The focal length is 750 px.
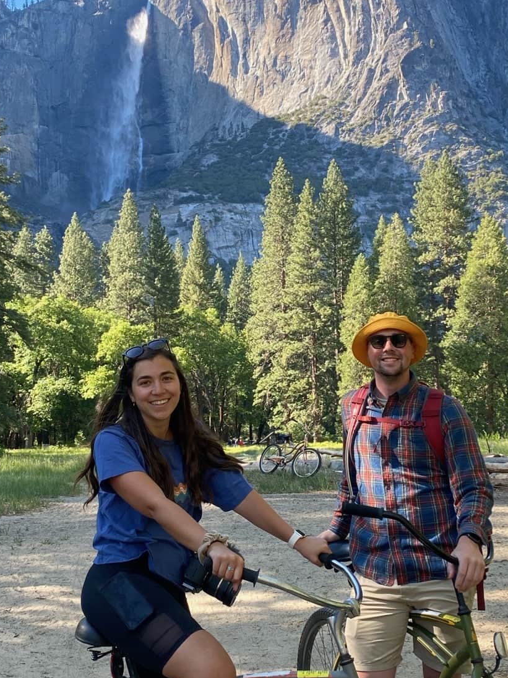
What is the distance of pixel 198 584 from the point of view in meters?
2.40

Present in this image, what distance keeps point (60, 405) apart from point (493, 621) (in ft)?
163

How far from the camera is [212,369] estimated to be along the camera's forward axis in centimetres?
6220

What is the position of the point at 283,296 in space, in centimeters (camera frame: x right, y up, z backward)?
(210, 313, -5410)

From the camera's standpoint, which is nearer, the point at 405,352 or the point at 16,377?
the point at 405,352

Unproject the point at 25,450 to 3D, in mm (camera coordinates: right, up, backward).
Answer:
(-12029, -5825, -39085)

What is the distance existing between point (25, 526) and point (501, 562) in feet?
24.3

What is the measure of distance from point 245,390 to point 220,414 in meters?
3.89

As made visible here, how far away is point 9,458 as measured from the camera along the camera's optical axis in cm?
2749

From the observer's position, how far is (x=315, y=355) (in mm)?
50696

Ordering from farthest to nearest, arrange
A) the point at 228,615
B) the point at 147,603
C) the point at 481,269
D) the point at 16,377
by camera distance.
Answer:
the point at 16,377 → the point at 481,269 → the point at 228,615 → the point at 147,603

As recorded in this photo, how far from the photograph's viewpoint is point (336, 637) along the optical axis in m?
3.00

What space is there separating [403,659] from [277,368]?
44762mm

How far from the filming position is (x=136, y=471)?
8.17 feet

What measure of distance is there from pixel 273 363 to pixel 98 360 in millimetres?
12636

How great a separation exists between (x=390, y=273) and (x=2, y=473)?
102 feet

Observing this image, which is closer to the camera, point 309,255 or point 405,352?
point 405,352

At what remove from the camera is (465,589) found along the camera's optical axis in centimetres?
284

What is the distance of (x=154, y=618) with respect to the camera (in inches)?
96.4

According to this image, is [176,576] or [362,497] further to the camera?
[362,497]

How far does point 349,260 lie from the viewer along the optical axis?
5472cm

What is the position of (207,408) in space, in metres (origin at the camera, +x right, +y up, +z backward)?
(-4.06, -6.06, -65.06)

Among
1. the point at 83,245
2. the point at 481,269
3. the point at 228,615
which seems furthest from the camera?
the point at 83,245
